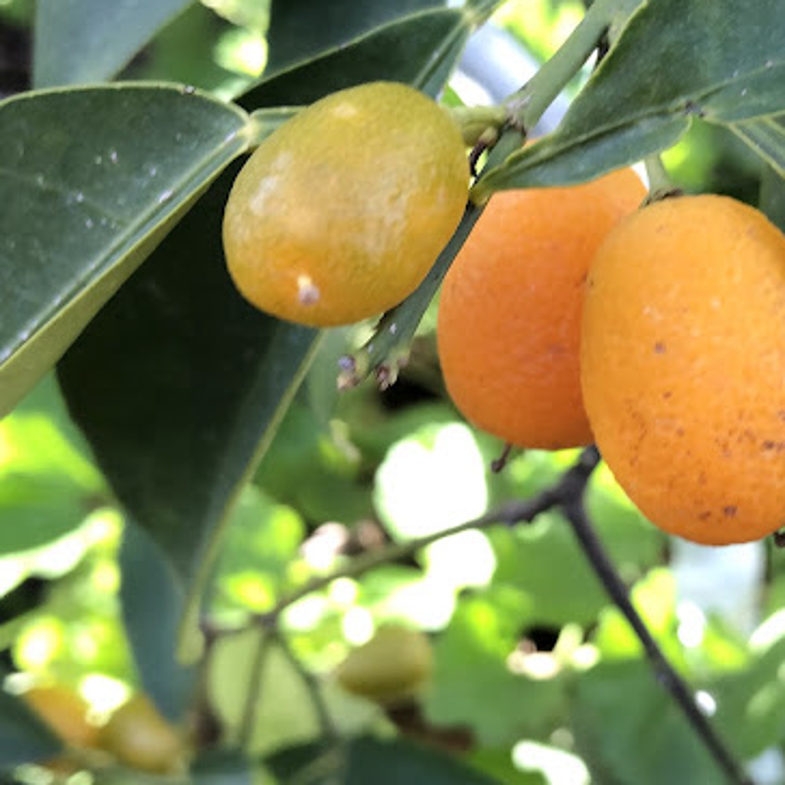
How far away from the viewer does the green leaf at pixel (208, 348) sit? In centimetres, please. The green leaf at pixel (208, 348) appears at a camera distance of 19.5 cm.
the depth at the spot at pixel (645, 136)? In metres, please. Along the camera's viewing axis, the spot at pixel (645, 136) is 0.158 m out.
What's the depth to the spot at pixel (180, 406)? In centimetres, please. From where the picture was taken, the spot at pixel (180, 406) is about 19.7 cm away.
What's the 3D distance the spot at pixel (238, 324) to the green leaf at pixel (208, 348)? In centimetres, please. Taking depth into account, the spot at pixel (238, 324) and the green leaf at pixel (208, 348) are 0.4 cm apart.
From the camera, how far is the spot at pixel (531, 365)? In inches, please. The spot at pixel (531, 365) appears at a camera distance of 7.1 in.
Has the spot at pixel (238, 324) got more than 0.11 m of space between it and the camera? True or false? true
